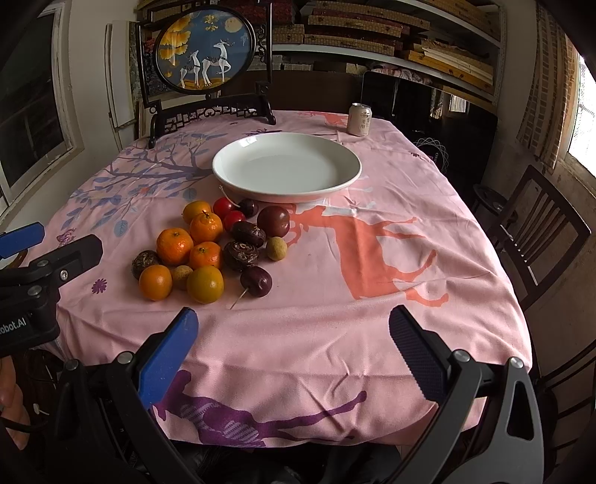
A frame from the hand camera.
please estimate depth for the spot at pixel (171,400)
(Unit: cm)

Around 13.6 centimeters.

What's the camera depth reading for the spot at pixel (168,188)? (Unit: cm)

Around 36.0 centimeters.

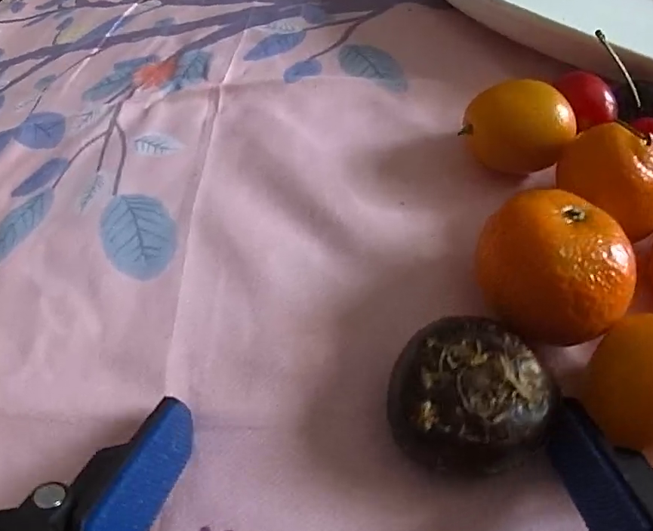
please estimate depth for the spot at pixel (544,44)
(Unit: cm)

Around 17.7 centimeters.

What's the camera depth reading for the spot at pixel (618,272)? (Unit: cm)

Around 9.9 centimeters.

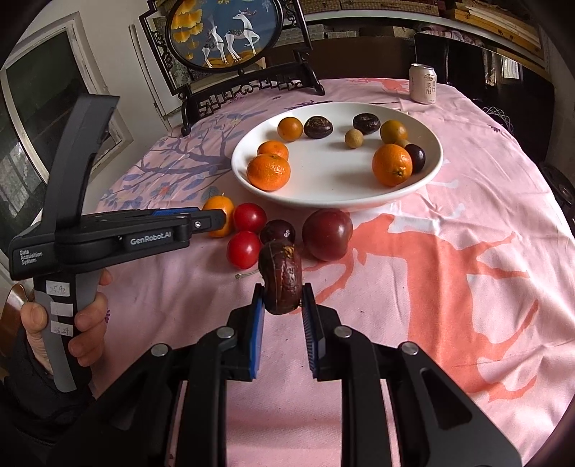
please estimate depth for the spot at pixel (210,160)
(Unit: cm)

Around 34.6 centimeters.

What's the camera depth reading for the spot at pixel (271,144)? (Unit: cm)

Around 24.6 centimeters.

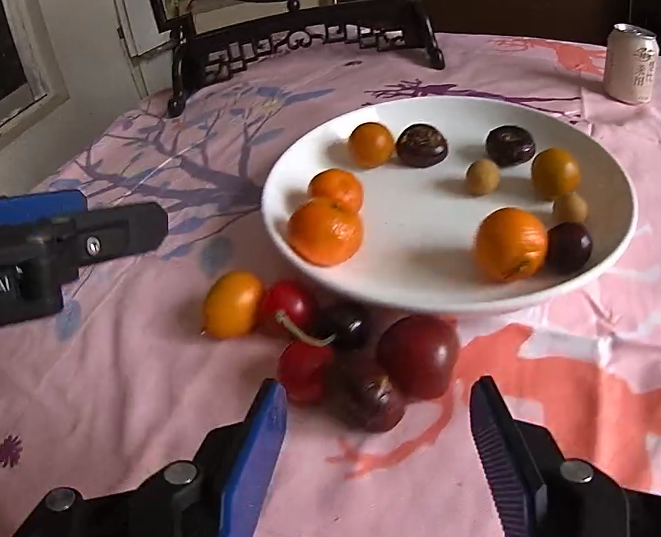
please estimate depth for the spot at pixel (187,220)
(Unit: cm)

Around 35.8 centimeters.

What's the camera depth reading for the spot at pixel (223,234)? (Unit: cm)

Around 33.3 centimeters.

